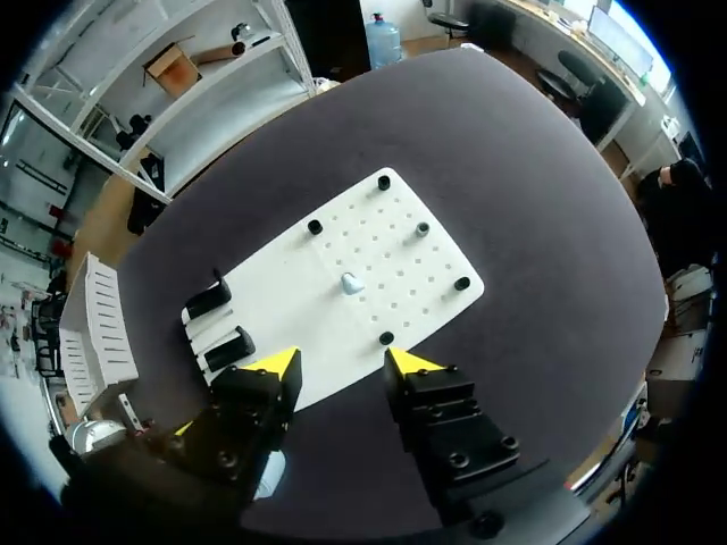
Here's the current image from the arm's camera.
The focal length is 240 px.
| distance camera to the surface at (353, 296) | 211 mm. |
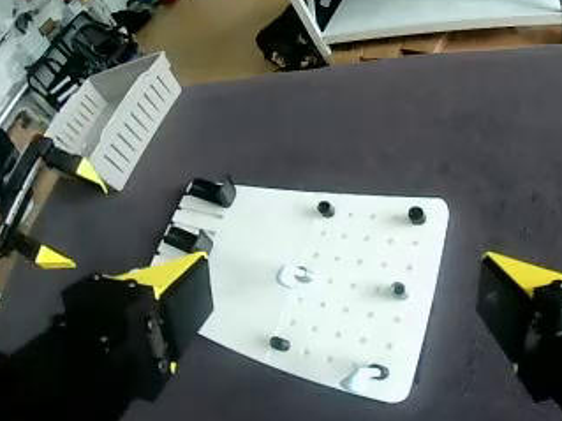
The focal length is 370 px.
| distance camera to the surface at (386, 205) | 295 mm. |
